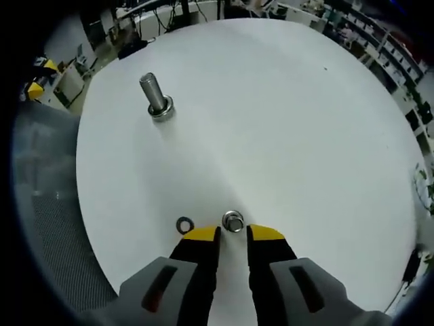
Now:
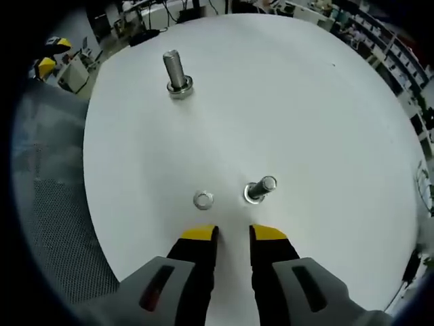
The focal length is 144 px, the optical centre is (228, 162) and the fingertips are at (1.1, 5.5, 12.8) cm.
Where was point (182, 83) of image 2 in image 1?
[162, 104]
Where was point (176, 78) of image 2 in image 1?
[155, 100]
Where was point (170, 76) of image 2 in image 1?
[149, 99]
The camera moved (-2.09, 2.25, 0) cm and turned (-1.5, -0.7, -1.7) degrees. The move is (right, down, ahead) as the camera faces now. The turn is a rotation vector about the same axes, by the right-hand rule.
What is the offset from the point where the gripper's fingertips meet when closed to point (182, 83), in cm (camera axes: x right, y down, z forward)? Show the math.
In image 1: (162, 104)
Lens distortion: too large to triangulate
Depth: about 15.9 cm
Right of the camera: about -6.0 cm
Down from the camera: about -10.3 cm
From the fingertips = (right, down, depth) - fingertips = (-6.0, -10.3, 15.9) - (1.1, 5.5, 12.8) = (-7.1, -15.8, 3.1) cm
Between the fingers? no
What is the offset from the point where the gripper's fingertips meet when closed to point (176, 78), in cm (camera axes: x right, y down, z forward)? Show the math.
In image 1: (155, 100)
Lens distortion: too large to triangulate
Depth: about 14.9 cm
Right of the camera: about -6.5 cm
Down from the camera: about -10.5 cm
From the fingertips = (right, down, depth) - fingertips = (-6.5, -10.5, 14.9) - (1.1, 5.5, 12.8) = (-7.6, -16.0, 2.1) cm
Between the fingers? no
